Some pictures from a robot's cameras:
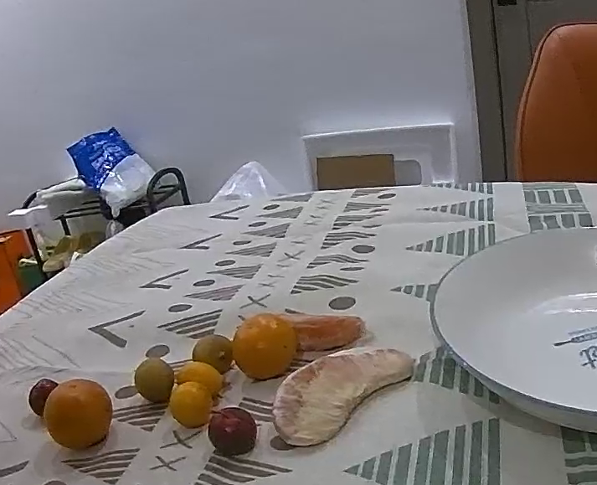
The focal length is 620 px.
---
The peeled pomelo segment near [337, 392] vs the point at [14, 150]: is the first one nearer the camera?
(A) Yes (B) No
(A) Yes
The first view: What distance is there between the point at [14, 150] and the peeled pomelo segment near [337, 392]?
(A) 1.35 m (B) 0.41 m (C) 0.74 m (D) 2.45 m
(D) 2.45 m
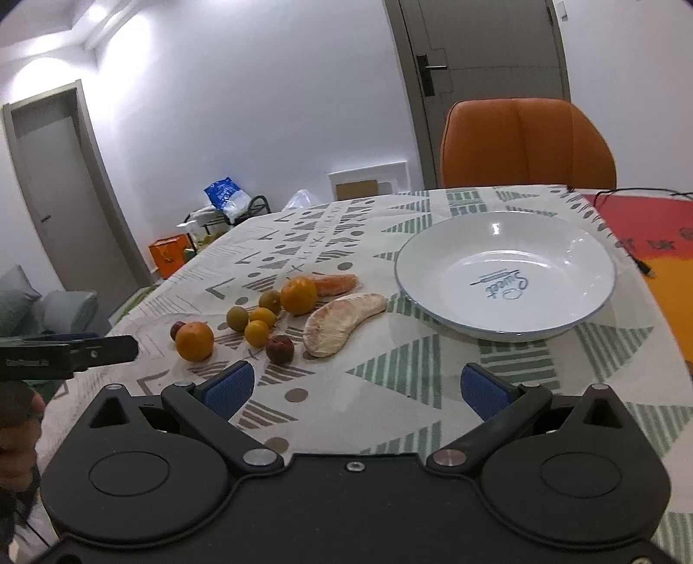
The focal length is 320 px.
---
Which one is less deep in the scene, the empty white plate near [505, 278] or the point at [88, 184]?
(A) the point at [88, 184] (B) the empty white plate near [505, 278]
(B) the empty white plate near [505, 278]
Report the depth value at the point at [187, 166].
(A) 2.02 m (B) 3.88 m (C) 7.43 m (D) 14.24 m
(A) 2.02 m
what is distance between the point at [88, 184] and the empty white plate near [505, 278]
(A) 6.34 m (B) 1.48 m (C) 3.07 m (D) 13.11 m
(C) 3.07 m
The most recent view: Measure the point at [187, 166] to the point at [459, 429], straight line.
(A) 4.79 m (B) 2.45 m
(B) 2.45 m
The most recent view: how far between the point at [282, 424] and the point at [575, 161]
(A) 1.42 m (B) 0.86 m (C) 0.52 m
(B) 0.86 m
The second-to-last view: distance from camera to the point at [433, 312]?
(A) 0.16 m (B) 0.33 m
(B) 0.33 m
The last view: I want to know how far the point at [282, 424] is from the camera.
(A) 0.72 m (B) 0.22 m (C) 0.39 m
(B) 0.22 m
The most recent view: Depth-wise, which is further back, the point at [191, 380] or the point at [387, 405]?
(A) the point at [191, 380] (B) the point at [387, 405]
(A) the point at [191, 380]
